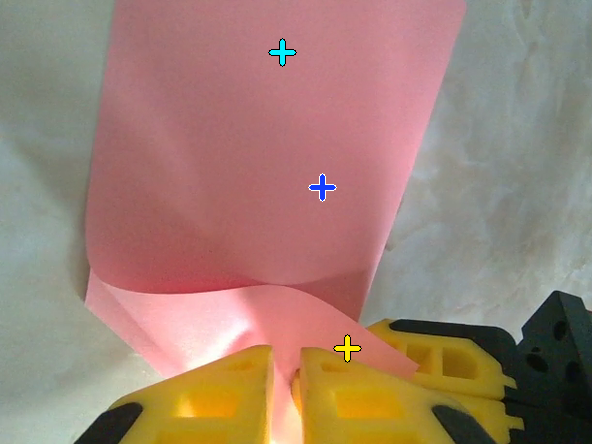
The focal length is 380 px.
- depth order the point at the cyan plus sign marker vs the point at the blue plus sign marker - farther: the point at the blue plus sign marker
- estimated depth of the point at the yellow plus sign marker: 12 cm
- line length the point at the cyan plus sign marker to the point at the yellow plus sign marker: 9 cm
